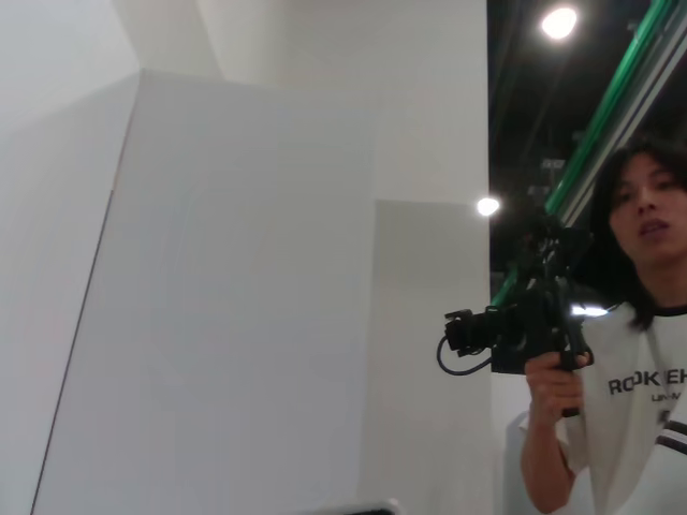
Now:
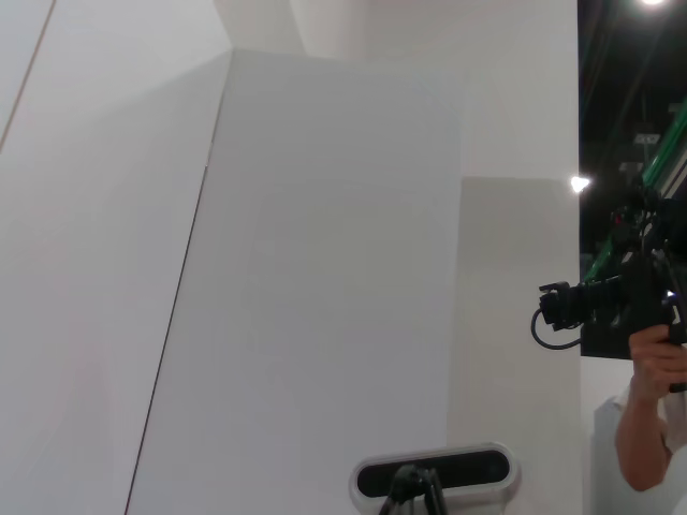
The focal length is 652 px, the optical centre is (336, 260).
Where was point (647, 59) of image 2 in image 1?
[553, 88]
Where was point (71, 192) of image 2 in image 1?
out of view
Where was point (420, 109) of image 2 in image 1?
[333, 138]
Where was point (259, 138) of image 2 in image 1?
[168, 163]
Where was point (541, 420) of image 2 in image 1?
[453, 440]
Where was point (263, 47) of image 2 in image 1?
[175, 68]
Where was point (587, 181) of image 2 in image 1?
[497, 204]
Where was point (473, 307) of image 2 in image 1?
[389, 329]
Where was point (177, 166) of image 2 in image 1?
[78, 192]
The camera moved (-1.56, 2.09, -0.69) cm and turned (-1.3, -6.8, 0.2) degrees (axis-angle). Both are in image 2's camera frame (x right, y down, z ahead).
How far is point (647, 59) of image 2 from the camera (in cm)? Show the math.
Same point in image 1: (553, 88)
Lens distortion: small
Without the rotation = (553, 88) rotated by (1.3, 6.8, -0.2) degrees = (644, 62)
Parallax in x = 644 - 647 = -3 px, too small to triangulate
Depth by eye ≈ 366.6 cm
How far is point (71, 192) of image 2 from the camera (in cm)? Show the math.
Same point in image 1: out of view, so can't triangulate
Depth by eye ≈ 67.2 cm
